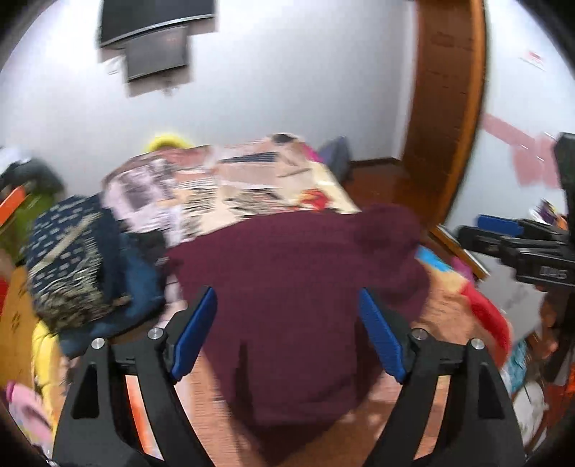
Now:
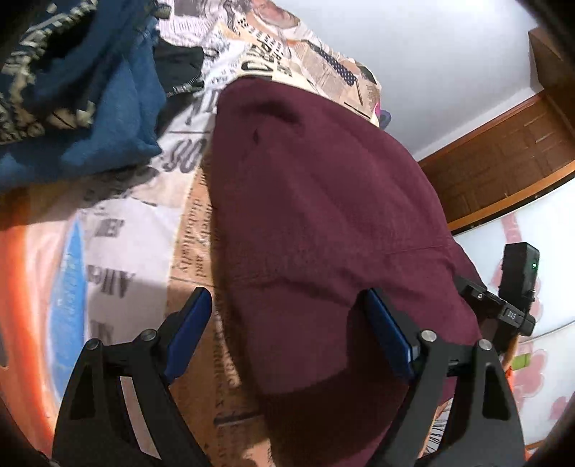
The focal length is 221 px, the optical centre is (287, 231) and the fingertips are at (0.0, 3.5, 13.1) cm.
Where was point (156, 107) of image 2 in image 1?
[153, 278]
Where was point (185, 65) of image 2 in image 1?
[158, 245]
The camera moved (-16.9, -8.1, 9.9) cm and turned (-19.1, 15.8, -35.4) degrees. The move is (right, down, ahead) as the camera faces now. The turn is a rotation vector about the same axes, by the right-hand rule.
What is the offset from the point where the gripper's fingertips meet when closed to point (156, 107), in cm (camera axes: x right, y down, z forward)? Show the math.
In image 1: (153, 278)
Lens distortion: too large to triangulate
Depth ≈ 11.9 cm
Right of the camera ≈ -9.4 cm
Down from the camera ≈ -8.9 cm
Offset = (right, down, depth) − fingertips = (-9.4, -8.9, 11.9) − (0.0, 3.5, 13.1) = (-9.4, -12.4, -1.2) cm
Between the fingers? no
